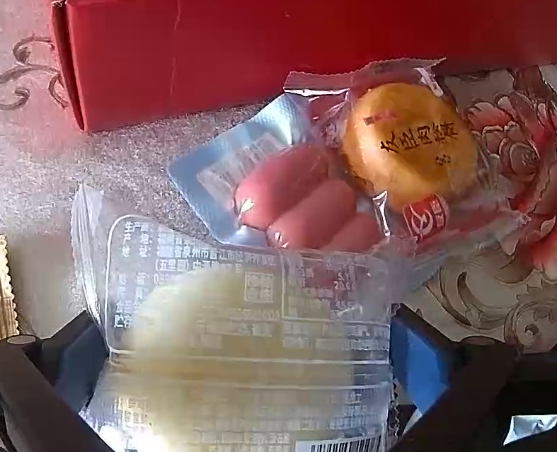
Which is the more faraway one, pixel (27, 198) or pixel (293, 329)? pixel (27, 198)
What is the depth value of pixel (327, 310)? approximately 0.133 m
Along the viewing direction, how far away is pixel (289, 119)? approximately 0.198 m
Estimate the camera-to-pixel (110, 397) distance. approximately 0.116 m
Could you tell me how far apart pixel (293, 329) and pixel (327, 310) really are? approximately 0.010 m
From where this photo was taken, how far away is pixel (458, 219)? approximately 0.186 m
